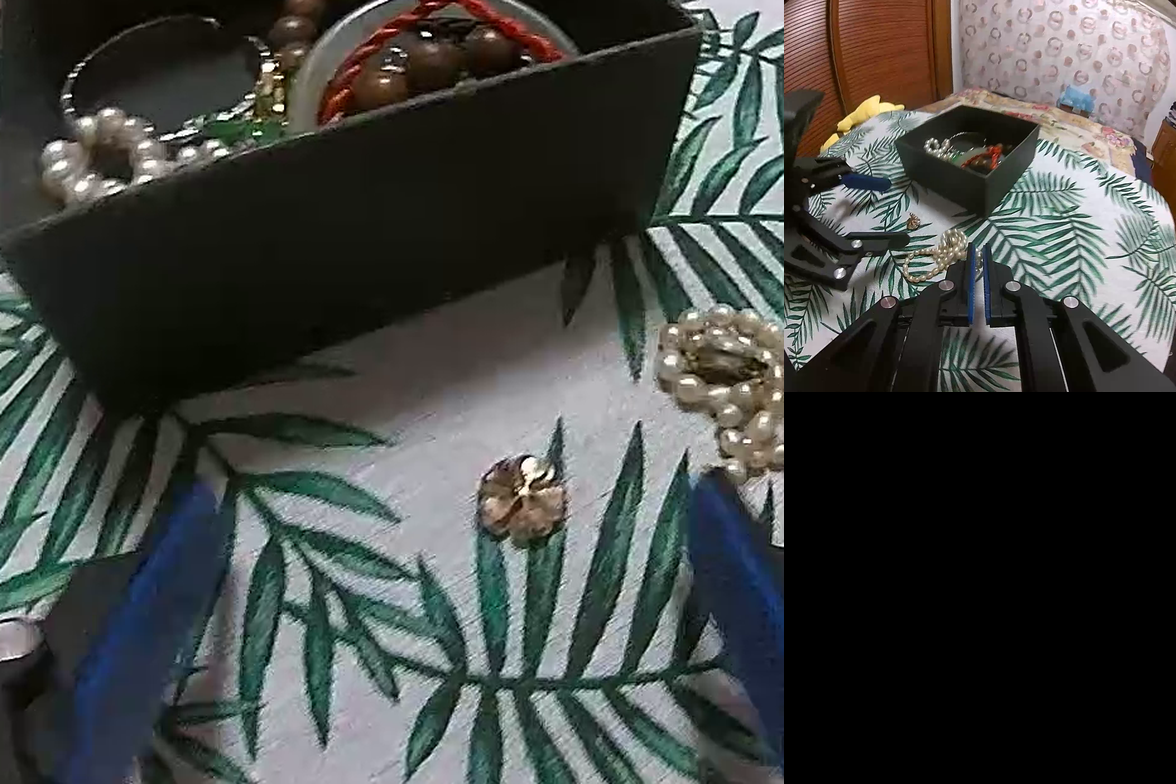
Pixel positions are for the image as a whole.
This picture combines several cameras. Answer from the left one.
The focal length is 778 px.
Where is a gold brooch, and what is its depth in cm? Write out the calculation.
Pixel: (522, 500)
Edge pixels: (477, 500), (567, 500)
Size in pixels = 567 - 477 = 90 px
Actual size ≈ 1.6 cm
Depth = focal length · actual size / size in pixels = 778 · 1.6 / 90 = 13.8 cm
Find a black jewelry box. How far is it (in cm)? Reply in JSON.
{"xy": [330, 129], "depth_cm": 11.4}
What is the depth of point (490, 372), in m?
0.15
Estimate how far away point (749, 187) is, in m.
0.19
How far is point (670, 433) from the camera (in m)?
0.15
